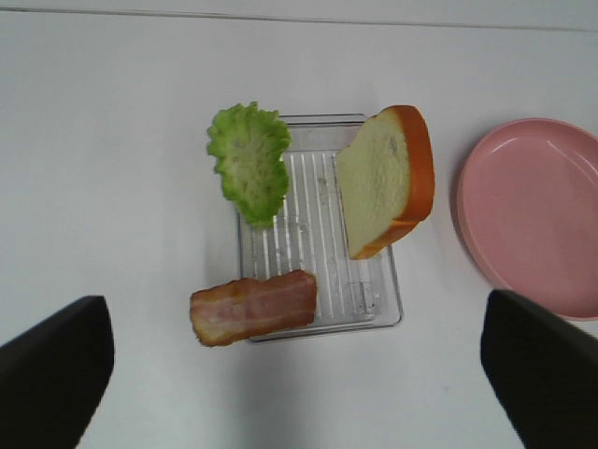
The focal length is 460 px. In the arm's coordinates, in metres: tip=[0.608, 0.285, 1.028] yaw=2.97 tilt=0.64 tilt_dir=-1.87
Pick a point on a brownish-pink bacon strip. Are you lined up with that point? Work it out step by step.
Brownish-pink bacon strip: at (246, 308)
Where the gripper would land if lowered straight down: (257, 330)
Gap right in the picture ≈ -0.009 m
Gap up in the picture ≈ 0.017 m
Picture right, in the arm's axes = (cos(yaw), sin(yaw)) = (cos(2.97), sin(2.97)) = (-0.985, 0.171)
Picture up, in the arm's axes = (-sin(yaw), cos(yaw)) = (-0.171, -0.985)
Move = gap right × picture right + gap up × picture up = -0.009 × (-0.985, 0.171) + 0.017 × (-0.171, -0.985) = (0.006, -0.018) m
New position = tip + move = (0.608, 0.285) + (0.006, -0.018) = (0.614, 0.267) m
Distance to move = √(0.006² + (-0.018)²) = 0.019 m
Lined up (within 0.02 m)? 0.019 < 0.02, so yes
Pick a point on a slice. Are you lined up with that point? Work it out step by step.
Slice: at (385, 170)
Where the gripper would land if lowered straight down: (257, 330)
Gap right in the picture ≈ 0.094 m
Gap up in the picture ≈ 0.121 m
Picture right, in the arm's axes = (cos(yaw), sin(yaw)) = (cos(2.97), sin(2.97)) = (-0.985, 0.171)
Picture up, in the arm's axes = (-sin(yaw), cos(yaw)) = (-0.171, -0.985)
Move = gap right × picture right + gap up × picture up = 0.094 × (-0.985, 0.171) + 0.121 × (-0.171, -0.985) = (-0.113, -0.103) m
New position = tip + move = (0.608, 0.285) + (-0.113, -0.103) = (0.495, 0.182) m
Distance to move = √((-0.113)² + (-0.103)²) = 0.153 m
Lined up (within 0.02 m)? 0.153 ≥ 0.02, so no
